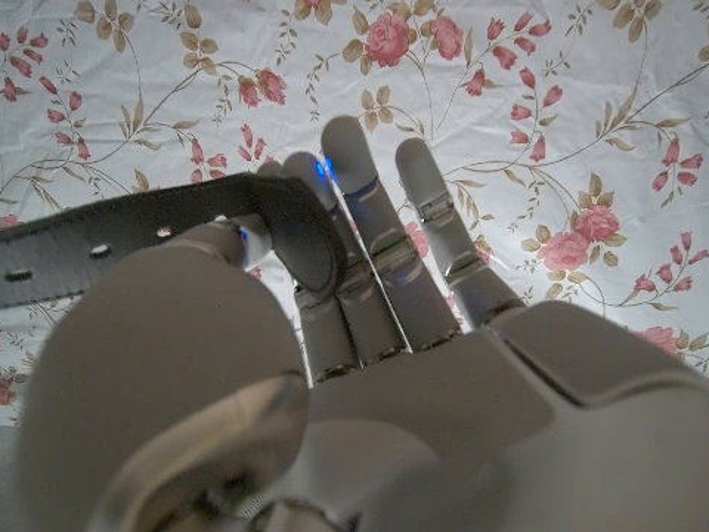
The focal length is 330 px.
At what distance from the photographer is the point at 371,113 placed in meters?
0.406

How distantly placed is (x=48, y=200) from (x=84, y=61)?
19.5 centimetres

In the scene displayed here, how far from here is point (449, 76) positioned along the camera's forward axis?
0.389 metres

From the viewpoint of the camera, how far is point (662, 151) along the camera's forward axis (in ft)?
1.330

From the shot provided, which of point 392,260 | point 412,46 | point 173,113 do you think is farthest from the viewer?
point 173,113

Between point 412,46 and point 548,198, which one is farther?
point 548,198

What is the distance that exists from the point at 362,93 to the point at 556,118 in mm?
231

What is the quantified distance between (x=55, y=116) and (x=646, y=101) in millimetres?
736

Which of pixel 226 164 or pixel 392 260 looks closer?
pixel 392 260

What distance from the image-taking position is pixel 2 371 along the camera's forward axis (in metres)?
0.597

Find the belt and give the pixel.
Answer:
(64, 254)

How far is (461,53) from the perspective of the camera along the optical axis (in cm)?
38.2

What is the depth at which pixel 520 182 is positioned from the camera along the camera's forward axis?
1.378 ft

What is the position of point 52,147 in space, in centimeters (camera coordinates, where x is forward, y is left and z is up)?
(44.9, 41.5, 15.0)

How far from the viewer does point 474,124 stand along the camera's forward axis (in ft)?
1.324

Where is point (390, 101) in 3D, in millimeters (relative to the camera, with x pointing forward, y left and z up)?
(401, -43, 182)

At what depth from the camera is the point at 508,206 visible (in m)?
0.429

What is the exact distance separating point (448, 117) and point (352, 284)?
354 millimetres
